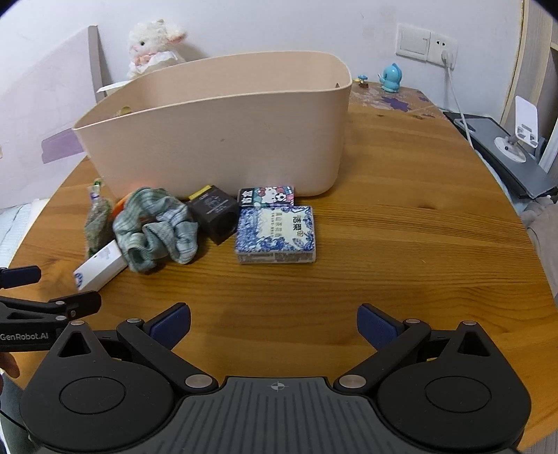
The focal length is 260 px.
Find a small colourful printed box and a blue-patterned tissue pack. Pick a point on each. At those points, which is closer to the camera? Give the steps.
Small colourful printed box: pixel (274, 196), depth ≈ 23.4 cm
Blue-patterned tissue pack: pixel (278, 234), depth ≈ 20.7 cm
Comparison: 20.7 < 23.4
Closer: blue-patterned tissue pack
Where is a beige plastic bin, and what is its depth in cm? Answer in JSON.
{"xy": [260, 118], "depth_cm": 18.0}
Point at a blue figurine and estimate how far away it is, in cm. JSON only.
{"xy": [392, 76], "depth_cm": 45.3}
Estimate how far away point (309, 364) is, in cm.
16.3
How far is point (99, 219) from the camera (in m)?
0.22
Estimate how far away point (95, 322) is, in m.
0.19
